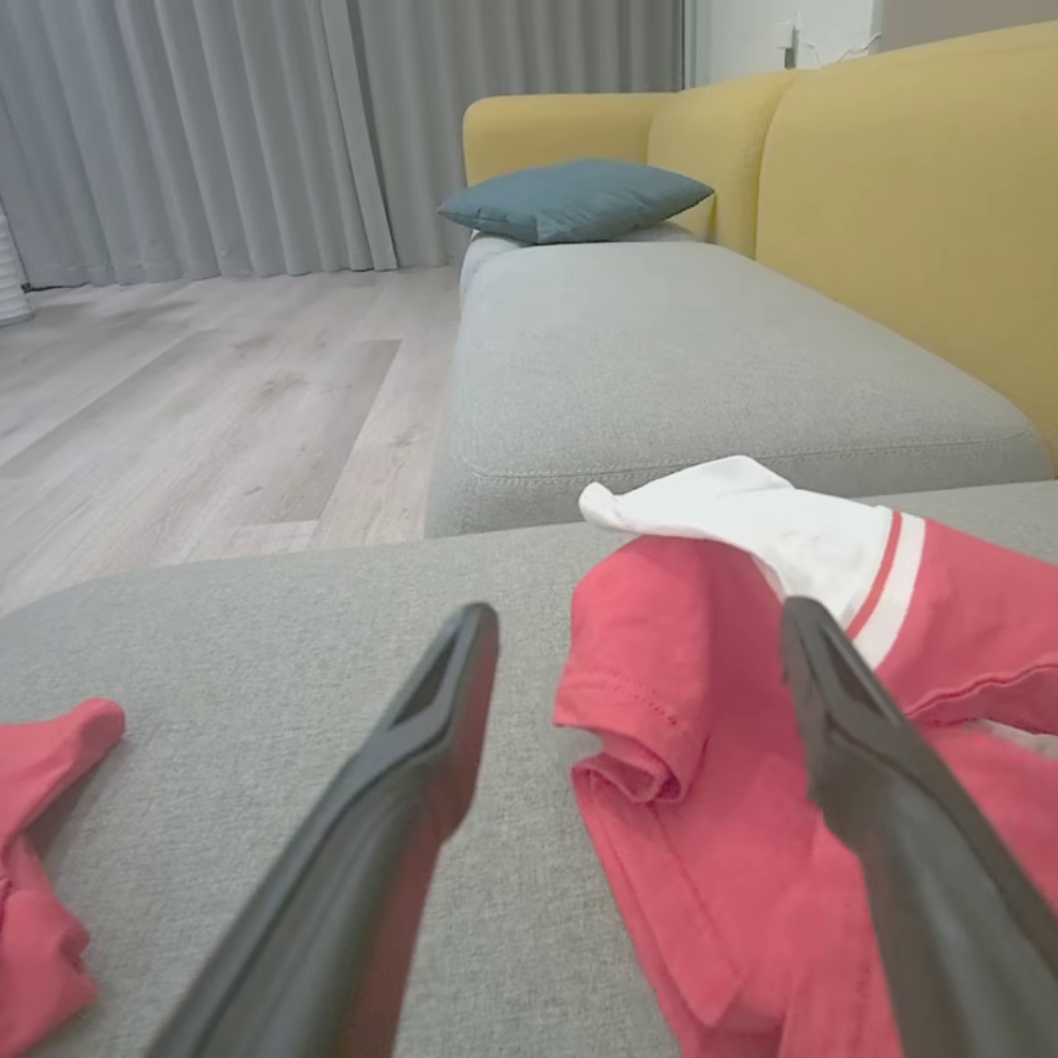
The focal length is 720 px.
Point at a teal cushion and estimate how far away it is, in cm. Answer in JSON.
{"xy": [573, 200], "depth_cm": 153.1}
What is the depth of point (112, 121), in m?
2.967
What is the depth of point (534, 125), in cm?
249.8
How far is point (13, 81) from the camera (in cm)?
283.4
